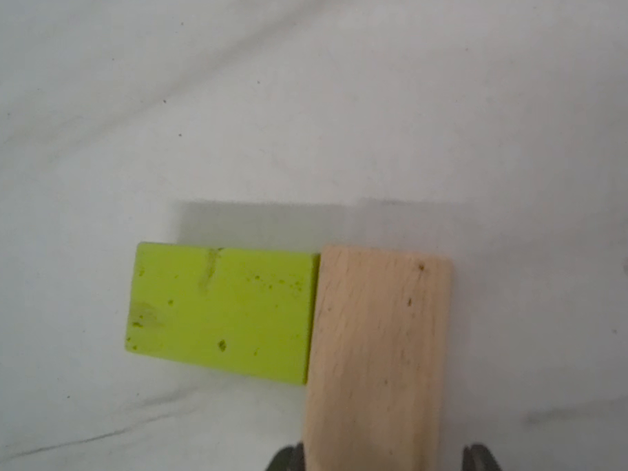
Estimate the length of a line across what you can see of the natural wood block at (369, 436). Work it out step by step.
True size ~ 2.8 cm
Opposite edges: (304, 431), (437, 442)
Size in the image = sqrt((437 - 304)**2 + (442 - 431)**2) = 133 px
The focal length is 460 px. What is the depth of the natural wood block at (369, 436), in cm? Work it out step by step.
Depth = focal length * true size / size in the image = 460 * 2.8 / 133 = 9.7 cm
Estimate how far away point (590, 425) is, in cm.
9.4
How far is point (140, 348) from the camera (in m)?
0.124
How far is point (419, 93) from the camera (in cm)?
11.6
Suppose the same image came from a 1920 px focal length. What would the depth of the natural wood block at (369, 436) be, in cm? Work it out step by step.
Depth = focal length * true size / size in the image = 1920 * 2.8 / 133 = 40.4 cm
